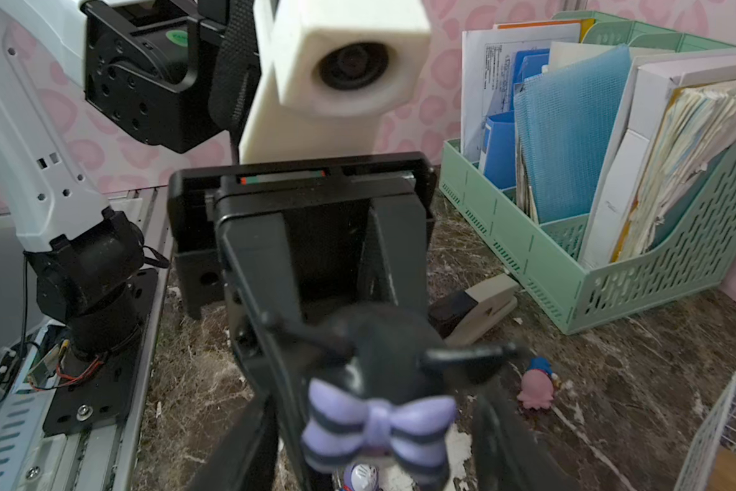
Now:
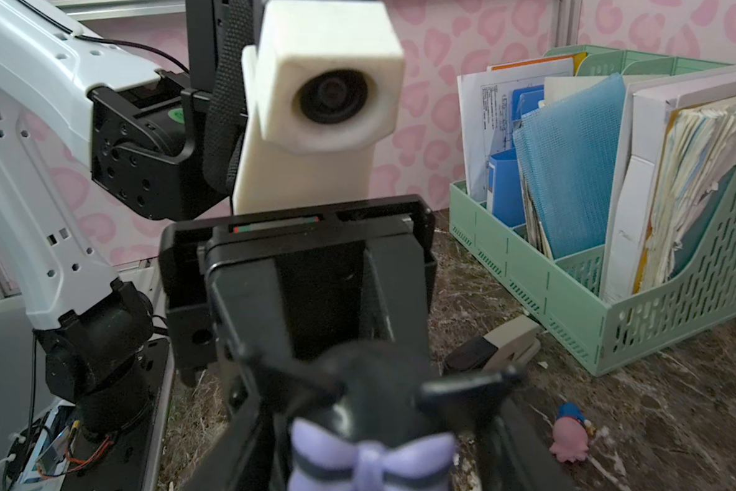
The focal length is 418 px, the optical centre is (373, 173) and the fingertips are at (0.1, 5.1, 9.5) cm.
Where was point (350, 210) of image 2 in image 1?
[354, 164]
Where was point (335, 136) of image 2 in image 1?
[351, 103]
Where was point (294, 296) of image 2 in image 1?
[300, 249]
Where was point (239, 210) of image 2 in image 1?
[245, 159]
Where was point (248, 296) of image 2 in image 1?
[258, 249]
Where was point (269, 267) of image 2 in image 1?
[278, 221]
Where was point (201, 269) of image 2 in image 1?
[209, 217]
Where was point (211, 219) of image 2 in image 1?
[218, 168]
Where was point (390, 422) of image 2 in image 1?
[395, 380]
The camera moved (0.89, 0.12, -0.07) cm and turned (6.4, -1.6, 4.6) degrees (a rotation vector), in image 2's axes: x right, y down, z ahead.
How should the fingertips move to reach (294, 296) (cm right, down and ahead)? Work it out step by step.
In image 1: (300, 249)
Lens distortion: small
Corrected for the turn = (300, 249) rotated by (-6.4, 1.6, -4.6) degrees = (318, 303)
Parallax in x = 318 - 294 = 24 px
Pixels from centre = 318 - 373 = -55 px
Depth = (focal length * move right - pixels from centre * move ahead) / parallax = (418 * 0.89 - (-55) * (-0.07)) / 24 = (372.02 - 3.85) / 24 = 368.17 / 24 = 15.3 cm
Right of the camera ≈ -2.9 cm
Down from the camera ≈ 4.2 cm
From the fingertips = (right, down, depth) - fingertips = (-2.9, 4.2, 15.3) - (0.1, 5.1, 9.5) = (-3.0, -0.9, 5.8) cm
Between the fingers? no
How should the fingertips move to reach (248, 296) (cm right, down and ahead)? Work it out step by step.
In image 1: (258, 249)
Lens distortion: small
Corrected for the turn = (258, 249) rotated by (-6.4, 1.6, -4.6) degrees = (276, 306)
Parallax in x = 276 - 248 = 28 px
Pixels from centre = 276 - 373 = -97 px
Depth = (focal length * move right - pixels from centre * move ahead) / parallax = (418 * 0.89 - (-97) * (-0.07)) / 28 = (372.02 - 6.79) / 28 = 365.23 / 28 = 13.0 cm
Right of the camera ≈ -3.9 cm
Down from the camera ≈ 3.6 cm
From the fingertips = (right, down, depth) - fingertips = (-3.9, 3.6, 13.0) - (0.1, 5.1, 9.5) = (-4.0, -1.5, 3.5) cm
Between the fingers? no
